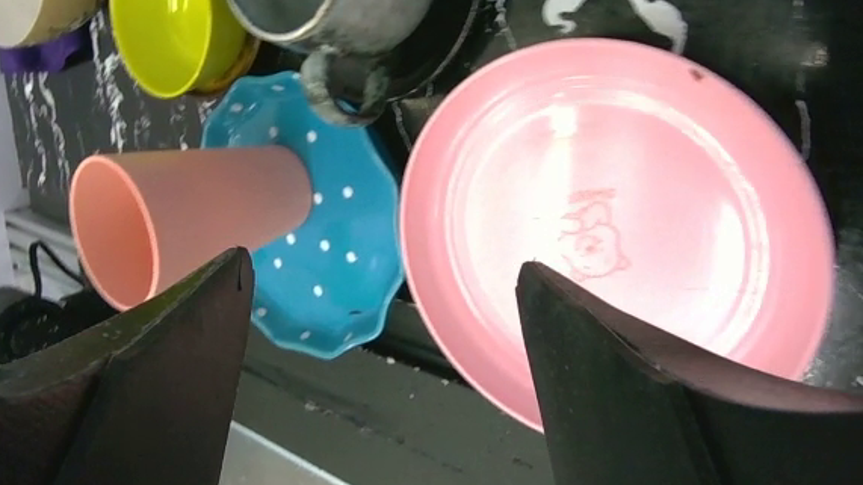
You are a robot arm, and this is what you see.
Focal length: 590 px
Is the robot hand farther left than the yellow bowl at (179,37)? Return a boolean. false
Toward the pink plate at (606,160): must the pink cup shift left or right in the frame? right
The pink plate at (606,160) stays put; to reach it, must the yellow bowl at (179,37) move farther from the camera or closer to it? closer
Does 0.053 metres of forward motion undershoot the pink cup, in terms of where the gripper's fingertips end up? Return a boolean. true
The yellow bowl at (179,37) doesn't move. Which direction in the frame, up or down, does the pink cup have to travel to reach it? up
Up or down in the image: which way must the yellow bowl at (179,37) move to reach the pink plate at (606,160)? down
